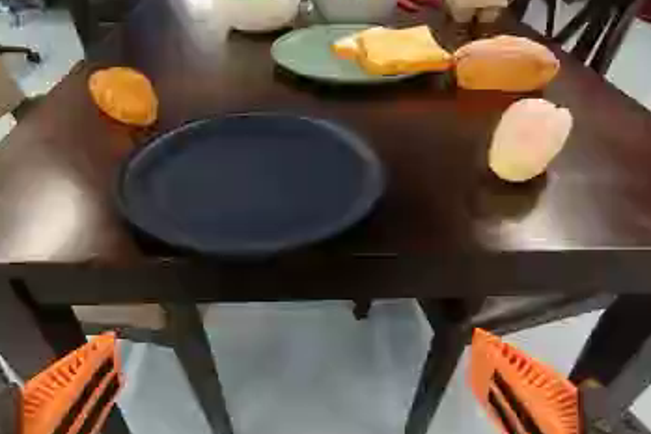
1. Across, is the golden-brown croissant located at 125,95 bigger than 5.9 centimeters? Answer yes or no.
Yes.
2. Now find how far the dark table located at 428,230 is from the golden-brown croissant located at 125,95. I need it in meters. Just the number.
0.379
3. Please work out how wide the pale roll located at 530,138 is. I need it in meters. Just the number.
0.061
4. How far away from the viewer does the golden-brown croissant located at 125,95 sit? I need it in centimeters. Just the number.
52.1
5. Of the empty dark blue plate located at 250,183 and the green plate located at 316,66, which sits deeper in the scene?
green plate
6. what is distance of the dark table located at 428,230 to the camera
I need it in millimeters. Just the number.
380
